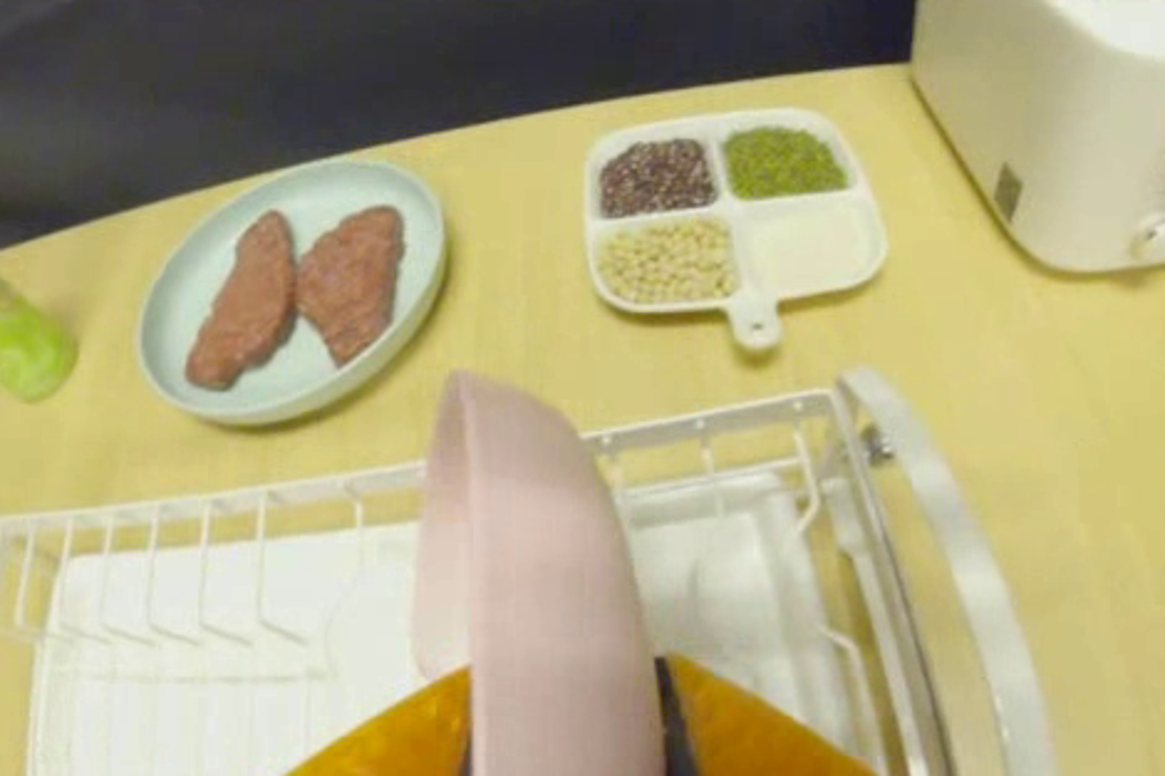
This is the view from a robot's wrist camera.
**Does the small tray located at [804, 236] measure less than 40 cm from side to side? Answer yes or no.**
Yes.

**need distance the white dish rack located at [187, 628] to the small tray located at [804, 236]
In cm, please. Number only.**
39.4

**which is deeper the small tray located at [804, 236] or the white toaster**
small tray

